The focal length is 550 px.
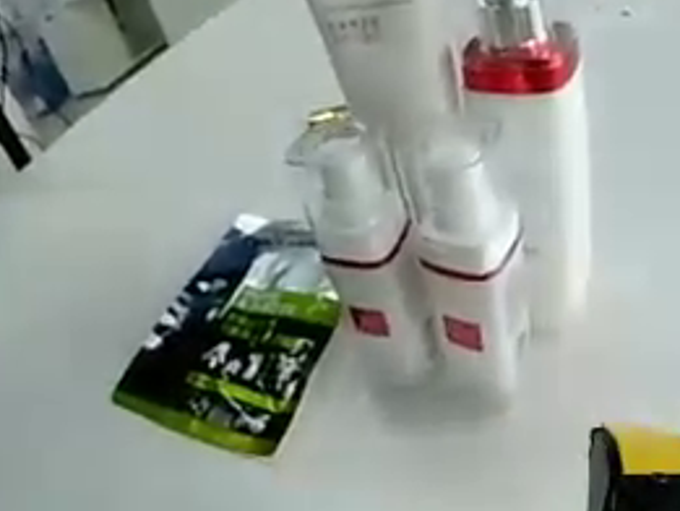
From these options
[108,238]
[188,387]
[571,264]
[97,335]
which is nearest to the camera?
[571,264]

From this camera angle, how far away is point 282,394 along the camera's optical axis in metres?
0.26

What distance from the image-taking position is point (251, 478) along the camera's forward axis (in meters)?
0.23

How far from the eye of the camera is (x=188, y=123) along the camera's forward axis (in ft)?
1.86

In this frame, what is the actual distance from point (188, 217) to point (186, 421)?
19.4 cm

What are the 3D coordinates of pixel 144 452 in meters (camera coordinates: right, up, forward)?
(-0.095, -0.101, 0.253)

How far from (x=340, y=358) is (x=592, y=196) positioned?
16.9cm

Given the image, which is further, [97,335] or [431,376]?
[97,335]

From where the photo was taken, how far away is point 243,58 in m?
0.68

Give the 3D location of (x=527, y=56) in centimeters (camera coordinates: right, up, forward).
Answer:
(6.2, 6.2, 16.2)

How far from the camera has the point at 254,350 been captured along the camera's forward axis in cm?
28.2

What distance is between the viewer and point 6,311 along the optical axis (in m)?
0.39

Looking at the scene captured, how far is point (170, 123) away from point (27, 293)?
26.7 cm

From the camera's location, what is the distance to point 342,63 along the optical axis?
203mm

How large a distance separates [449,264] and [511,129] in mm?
51

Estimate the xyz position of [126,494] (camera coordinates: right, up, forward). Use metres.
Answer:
(-0.098, -0.118, 0.235)

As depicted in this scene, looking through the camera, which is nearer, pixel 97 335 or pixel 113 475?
pixel 113 475

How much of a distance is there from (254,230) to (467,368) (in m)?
0.21

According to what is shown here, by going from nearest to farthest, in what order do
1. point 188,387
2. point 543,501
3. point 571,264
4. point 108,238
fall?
point 543,501
point 571,264
point 188,387
point 108,238

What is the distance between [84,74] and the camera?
11.006ft

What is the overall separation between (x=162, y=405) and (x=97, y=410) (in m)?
0.05

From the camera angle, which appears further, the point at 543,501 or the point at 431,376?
the point at 431,376

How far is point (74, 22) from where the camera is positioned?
123.71 inches
